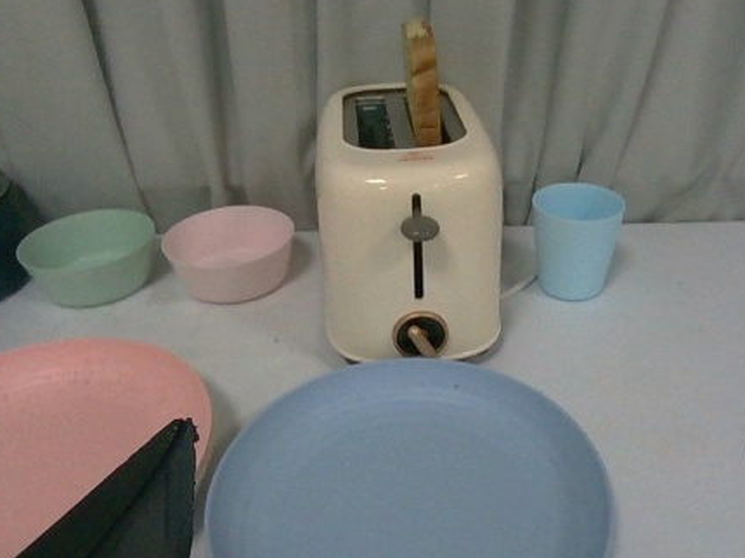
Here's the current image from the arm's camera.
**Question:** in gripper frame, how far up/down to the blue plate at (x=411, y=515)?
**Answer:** For the arm to point straight at the blue plate at (x=411, y=515), its up/down shift in gripper coordinates is 0.256 m down.

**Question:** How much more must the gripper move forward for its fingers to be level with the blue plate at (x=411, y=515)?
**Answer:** The approach depth from the fingertips to the blue plate at (x=411, y=515) is about 0.200 m.

